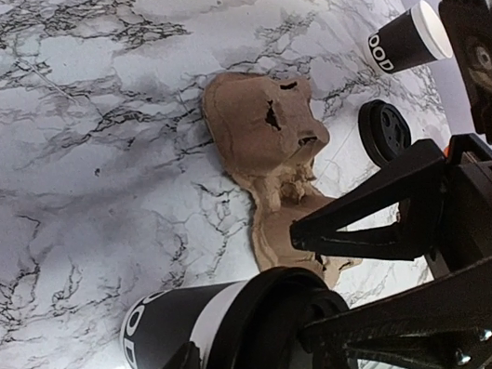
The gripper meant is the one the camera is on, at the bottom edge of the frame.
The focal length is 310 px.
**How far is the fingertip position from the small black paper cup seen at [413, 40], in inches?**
15.7 inches

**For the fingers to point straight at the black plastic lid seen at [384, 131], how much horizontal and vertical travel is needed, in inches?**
Right 6.1 inches / up 0.3 inches

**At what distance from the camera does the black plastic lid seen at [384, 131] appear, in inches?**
13.6 inches

